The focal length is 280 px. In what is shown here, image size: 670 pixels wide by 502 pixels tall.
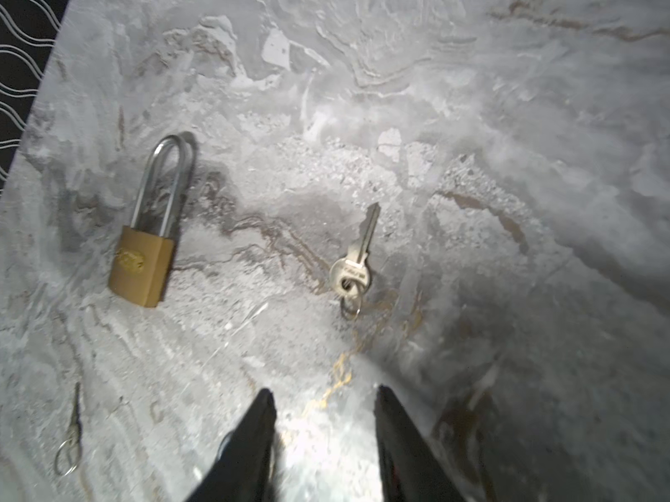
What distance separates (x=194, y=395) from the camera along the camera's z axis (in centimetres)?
16.6

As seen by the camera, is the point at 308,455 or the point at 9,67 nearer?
the point at 308,455

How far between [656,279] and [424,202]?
74mm

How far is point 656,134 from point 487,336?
0.082m

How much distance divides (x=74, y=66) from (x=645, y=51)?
527 mm

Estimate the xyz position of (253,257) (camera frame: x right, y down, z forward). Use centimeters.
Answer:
(-4.8, 0.4, 16.2)

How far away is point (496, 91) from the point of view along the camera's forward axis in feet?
0.387

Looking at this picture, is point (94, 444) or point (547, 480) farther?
point (94, 444)

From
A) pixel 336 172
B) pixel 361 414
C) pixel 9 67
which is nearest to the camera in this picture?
pixel 361 414

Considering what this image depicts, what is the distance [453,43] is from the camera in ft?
0.423

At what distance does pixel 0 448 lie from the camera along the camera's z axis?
0.872 feet

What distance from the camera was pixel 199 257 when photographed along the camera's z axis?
7.18 inches

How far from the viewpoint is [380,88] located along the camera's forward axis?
142mm

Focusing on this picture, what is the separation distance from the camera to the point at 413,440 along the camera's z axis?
71 millimetres

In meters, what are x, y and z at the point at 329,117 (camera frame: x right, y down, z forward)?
(-0.004, -0.069, 0.153)

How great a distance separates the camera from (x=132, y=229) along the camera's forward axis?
0.195 metres

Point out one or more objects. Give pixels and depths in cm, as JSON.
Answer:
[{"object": "key", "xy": [355, 260], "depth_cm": 13.3}]

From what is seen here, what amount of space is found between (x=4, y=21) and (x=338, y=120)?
604mm
